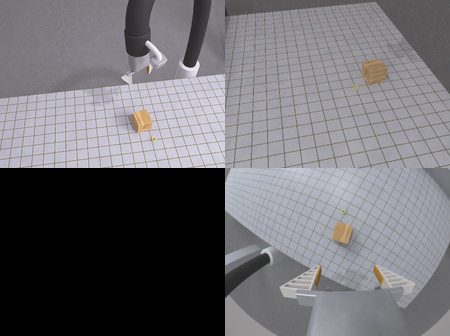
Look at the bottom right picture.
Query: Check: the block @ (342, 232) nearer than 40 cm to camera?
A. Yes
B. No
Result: A
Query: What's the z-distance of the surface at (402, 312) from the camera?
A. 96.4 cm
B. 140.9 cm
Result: B
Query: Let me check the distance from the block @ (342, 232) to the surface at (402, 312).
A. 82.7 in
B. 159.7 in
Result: A
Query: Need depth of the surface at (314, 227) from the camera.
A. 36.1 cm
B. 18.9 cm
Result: A
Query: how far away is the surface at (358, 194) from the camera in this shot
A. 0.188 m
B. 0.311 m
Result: B
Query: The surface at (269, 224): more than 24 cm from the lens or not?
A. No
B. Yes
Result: B
